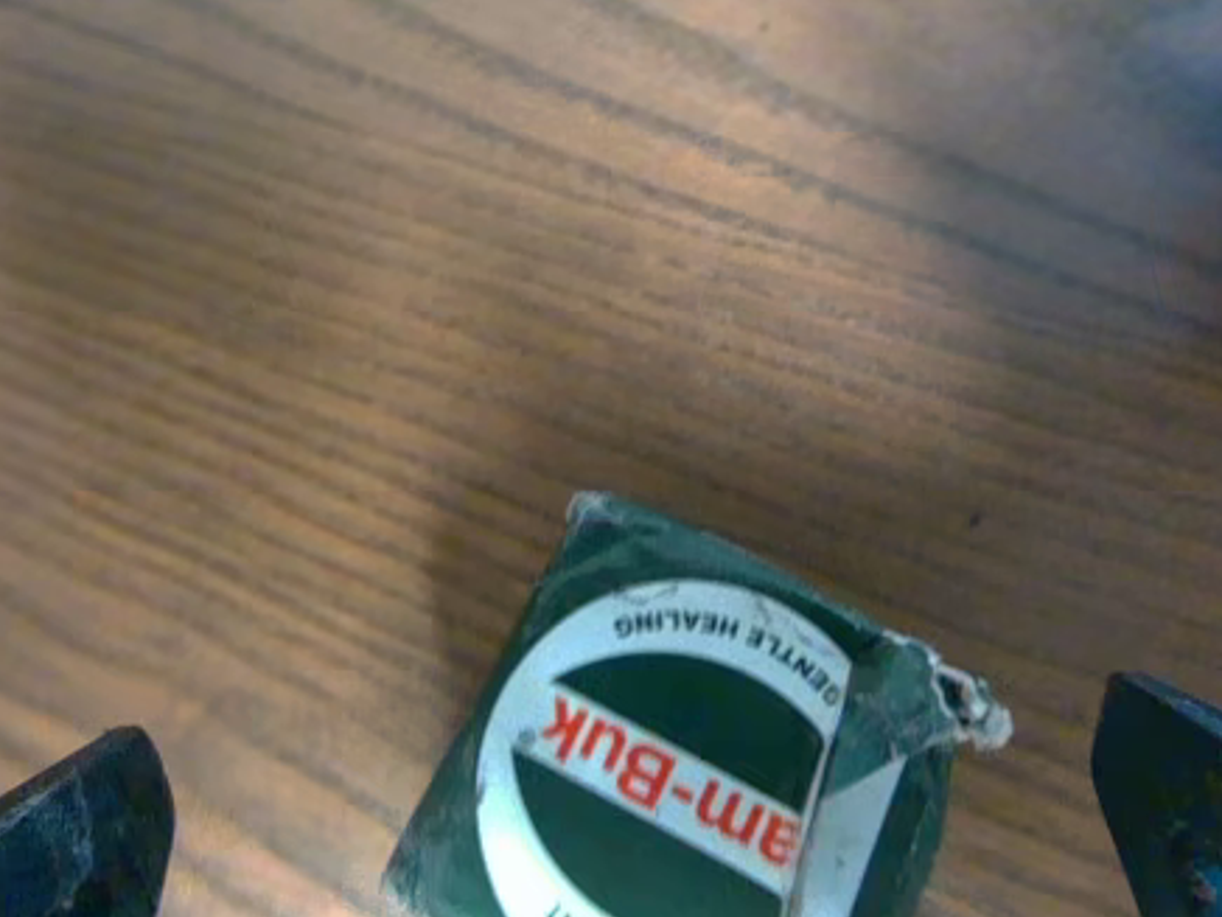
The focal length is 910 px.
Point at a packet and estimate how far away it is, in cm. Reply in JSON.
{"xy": [682, 809], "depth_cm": 11.4}
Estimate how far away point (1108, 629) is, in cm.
14.0
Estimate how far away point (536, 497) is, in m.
0.157
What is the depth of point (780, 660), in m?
0.118
